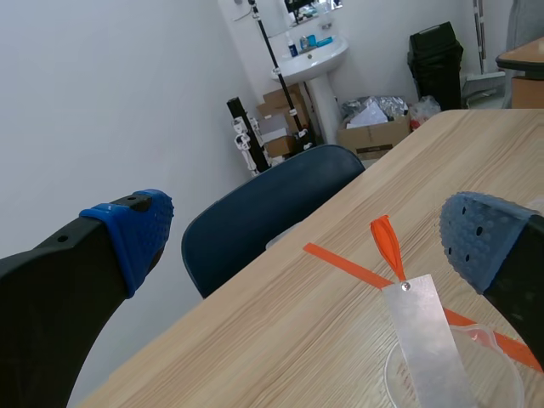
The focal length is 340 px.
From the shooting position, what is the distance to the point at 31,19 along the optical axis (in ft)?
3.205

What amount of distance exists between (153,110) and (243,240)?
3.224ft

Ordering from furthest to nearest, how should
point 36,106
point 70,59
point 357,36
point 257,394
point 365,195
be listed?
1. point 357,36
2. point 70,59
3. point 36,106
4. point 365,195
5. point 257,394

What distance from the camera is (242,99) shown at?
2307 millimetres

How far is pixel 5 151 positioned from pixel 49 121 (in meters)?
0.170

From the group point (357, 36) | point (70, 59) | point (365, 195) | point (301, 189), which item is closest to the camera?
point (365, 195)

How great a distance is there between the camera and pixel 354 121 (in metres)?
2.442

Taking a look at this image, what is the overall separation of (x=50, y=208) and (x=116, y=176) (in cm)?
27.7

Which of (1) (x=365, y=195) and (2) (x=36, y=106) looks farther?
(2) (x=36, y=106)

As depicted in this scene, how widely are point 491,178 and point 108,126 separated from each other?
1159 mm

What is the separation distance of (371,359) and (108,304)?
1.183 ft

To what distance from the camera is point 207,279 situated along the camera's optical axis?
2.140 ft

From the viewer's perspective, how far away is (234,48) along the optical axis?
236.0 cm

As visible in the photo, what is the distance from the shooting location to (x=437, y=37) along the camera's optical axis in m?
2.211

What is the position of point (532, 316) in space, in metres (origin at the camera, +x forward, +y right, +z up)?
(0.078, 0.061, -0.025)

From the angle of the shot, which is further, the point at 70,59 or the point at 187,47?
the point at 187,47

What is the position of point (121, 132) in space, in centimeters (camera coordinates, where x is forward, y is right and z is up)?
(122.6, -56.4, 28.8)

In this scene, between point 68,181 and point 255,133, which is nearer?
point 68,181

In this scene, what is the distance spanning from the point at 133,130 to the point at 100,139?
0.171 meters

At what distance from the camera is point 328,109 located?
2.568m

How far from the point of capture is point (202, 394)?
0.422m

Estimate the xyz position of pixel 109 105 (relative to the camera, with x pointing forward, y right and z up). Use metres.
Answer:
(1.192, -0.595, 0.375)

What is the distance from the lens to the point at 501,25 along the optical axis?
2.162 m
